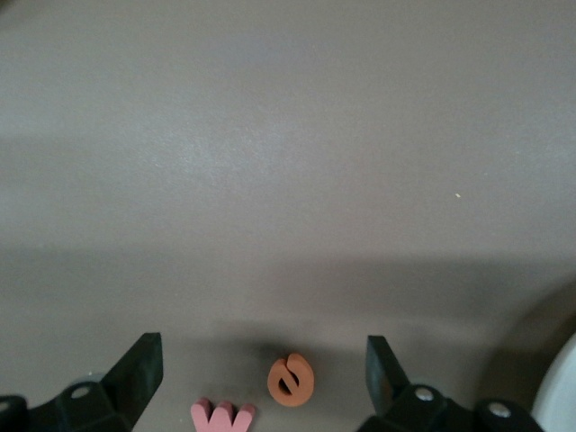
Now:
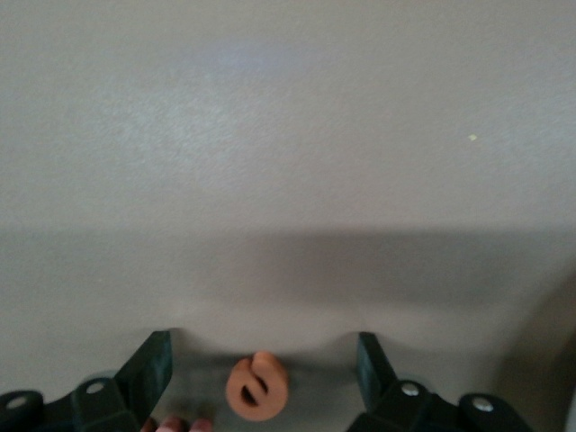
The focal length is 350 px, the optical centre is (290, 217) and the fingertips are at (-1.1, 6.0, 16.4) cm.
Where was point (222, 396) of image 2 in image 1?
[264, 385]
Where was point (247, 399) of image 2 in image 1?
[284, 388]
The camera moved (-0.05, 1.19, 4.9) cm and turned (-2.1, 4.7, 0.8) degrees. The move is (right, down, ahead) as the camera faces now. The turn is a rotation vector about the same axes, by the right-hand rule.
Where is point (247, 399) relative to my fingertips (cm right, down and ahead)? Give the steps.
In image 1: (284, 388)
Lens distortion: small
Corrected for the turn = (284, 388) rotated by (2.1, -4.7, -0.8) degrees = (258, 373)
Disparity in y = 373 - 399 = -26 px
Pixels from centre = 373 - 217 = 156 px
Depth = (focal length * move down - pixels from centre * move ahead) / disparity = (350 * 1.19 - 156 * 4.9) / (-26) = (416.5 - 764.4) / (-26) = -347.9 / (-26) = 13.4 cm
Right of the camera = (x - centre x) * depth / focal length = (247 - 290) * 13.4 / 350 = -1.6 cm
Down from the camera = (y - centre y) * depth / focal length = (399 - 217) * 13.4 / 350 = 7.0 cm
Offset = (right, down, depth) - fingertips = (-1.6, 7.0, 13.4) - (-1.1, 6.0, 16.4) = (-0.5, 1.0, -3.0) cm
Would the fingertips close on that exact spot? maybe
